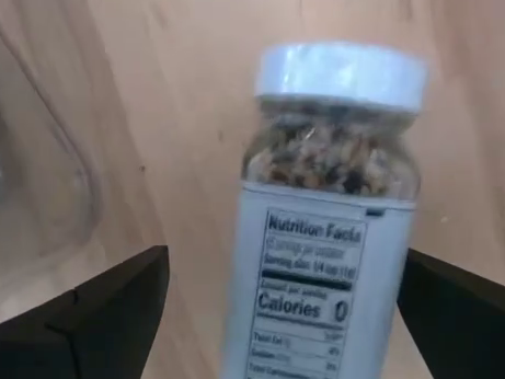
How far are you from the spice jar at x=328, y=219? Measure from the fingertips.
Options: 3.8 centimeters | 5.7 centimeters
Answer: 3.8 centimeters
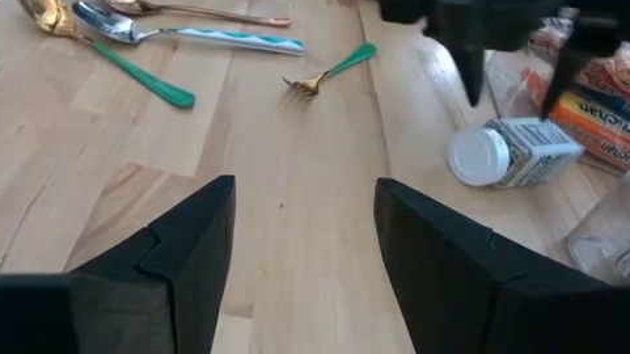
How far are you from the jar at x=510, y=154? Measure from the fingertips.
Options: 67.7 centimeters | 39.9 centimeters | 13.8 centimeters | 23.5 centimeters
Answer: 23.5 centimeters
